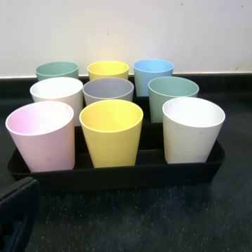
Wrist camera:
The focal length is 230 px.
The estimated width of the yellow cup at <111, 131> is 6.3 centimeters.
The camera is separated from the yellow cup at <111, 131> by 23.2 centimeters.
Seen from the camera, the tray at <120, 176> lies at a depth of 26.7 centimeters.
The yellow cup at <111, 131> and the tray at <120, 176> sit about 6.3 centimeters from each other.
